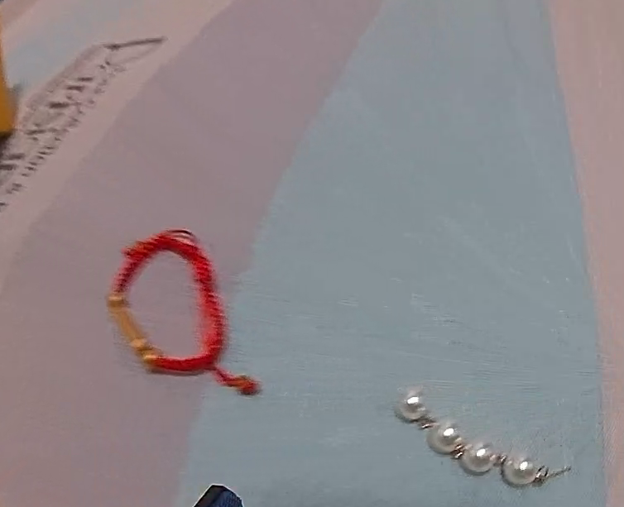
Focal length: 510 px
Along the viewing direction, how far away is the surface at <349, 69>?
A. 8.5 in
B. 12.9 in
B. 12.9 in

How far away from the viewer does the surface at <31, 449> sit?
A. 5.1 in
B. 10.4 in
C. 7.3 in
C. 7.3 in

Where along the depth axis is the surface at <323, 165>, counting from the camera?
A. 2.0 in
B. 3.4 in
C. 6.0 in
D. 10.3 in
D. 10.3 in

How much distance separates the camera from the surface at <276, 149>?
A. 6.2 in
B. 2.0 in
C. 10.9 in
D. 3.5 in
C. 10.9 in

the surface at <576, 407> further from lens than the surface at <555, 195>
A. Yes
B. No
B. No

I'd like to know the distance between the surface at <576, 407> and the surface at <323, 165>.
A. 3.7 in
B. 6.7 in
B. 6.7 in

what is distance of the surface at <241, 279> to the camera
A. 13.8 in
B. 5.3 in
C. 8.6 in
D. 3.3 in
C. 8.6 in

